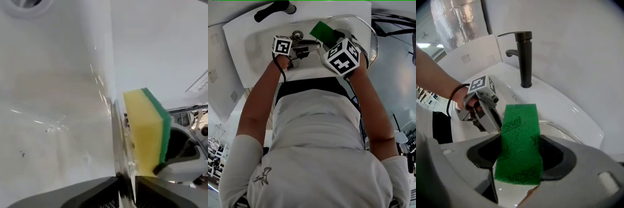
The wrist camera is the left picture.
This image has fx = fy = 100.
distance camera to the point at (193, 134)	14.3 centimeters
the point at (173, 175) depth estimate	9.2 centimeters
closest to lens, the point at (204, 139) or the point at (175, 69)	the point at (204, 139)
larger camera distance the point at (201, 140) or the point at (133, 62)	the point at (133, 62)
estimated depth of the point at (154, 33)	18.3 centimeters
